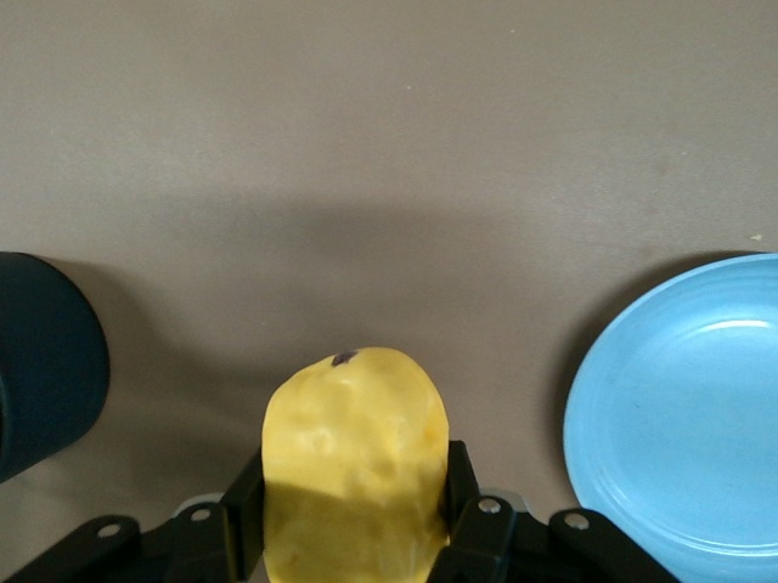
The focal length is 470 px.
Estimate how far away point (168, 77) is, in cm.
30.4
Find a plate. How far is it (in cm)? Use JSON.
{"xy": [680, 402], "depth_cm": 26.4}
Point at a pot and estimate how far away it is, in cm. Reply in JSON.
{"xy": [43, 357], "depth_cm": 29.4}
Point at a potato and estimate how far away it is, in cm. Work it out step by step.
Pixel: (353, 420)
Edge pixels: (263, 465), (447, 465)
Size in the image = 447 - 263 = 184 px
Real size ≈ 5.5 cm
Distance = focal length * real size / size in the image = 470 * 5.5 / 184 = 14.0 cm
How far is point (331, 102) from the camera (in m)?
0.286
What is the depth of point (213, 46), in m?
0.295
